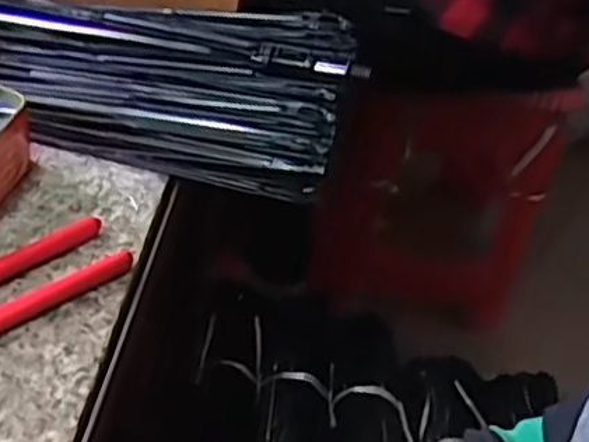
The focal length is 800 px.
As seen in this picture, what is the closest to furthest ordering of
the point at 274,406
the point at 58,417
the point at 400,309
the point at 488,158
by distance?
the point at 58,417, the point at 274,406, the point at 488,158, the point at 400,309

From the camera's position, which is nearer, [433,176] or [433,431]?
[433,431]

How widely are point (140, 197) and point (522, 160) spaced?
950 mm

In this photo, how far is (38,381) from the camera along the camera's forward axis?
382 millimetres

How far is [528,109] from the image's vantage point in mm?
1194

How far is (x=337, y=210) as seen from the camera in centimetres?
136.1

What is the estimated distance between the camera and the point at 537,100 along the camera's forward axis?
1.184 meters

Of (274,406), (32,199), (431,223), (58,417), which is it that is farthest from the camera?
(431,223)

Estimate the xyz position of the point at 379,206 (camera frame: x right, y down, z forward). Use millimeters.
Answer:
(142, -24, 1376)

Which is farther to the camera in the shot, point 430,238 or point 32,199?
point 430,238

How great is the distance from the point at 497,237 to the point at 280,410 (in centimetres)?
61.4

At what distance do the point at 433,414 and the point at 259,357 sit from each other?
0.866 ft

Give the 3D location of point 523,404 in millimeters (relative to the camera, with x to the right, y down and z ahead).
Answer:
(344, 279, 1247)

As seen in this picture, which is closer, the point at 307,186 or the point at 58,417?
the point at 58,417

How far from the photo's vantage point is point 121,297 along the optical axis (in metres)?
0.423

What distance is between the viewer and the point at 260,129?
19.77 inches

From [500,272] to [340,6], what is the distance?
1.000 meters

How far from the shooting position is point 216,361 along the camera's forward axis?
1.065 metres

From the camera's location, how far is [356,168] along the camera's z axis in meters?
1.274

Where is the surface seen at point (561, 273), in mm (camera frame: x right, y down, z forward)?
(562, 113, 1767)

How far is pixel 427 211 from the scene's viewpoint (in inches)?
55.67

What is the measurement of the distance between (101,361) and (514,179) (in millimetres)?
1067

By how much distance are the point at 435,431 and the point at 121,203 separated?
2.624ft
